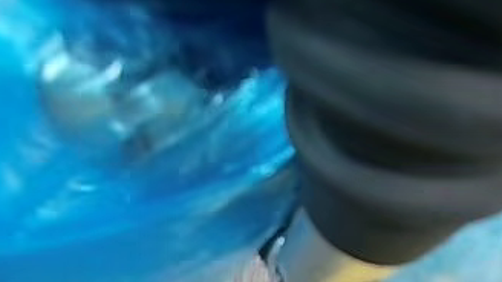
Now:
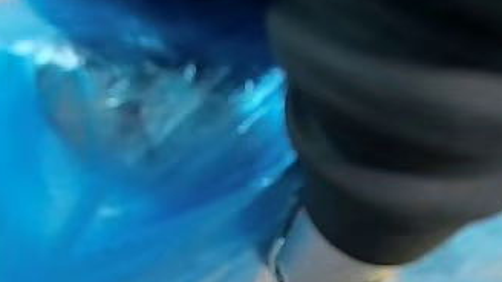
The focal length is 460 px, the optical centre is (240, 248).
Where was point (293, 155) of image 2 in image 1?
moved
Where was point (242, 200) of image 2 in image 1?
moved
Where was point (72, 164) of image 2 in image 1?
moved
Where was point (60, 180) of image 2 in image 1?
moved
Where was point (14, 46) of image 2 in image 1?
moved
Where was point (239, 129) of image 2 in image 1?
moved
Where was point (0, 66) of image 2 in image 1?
moved
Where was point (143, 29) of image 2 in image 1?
moved
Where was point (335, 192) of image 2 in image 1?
on the gripper
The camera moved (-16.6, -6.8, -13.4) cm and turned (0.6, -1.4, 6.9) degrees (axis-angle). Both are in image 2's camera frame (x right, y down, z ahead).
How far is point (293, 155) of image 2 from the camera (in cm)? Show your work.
Match in image 1: it moved, so can't triangulate
Depth ≈ 9.1 cm
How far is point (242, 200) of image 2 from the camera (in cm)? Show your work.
Match in image 1: it moved, so can't triangulate
Depth ≈ 9.4 cm
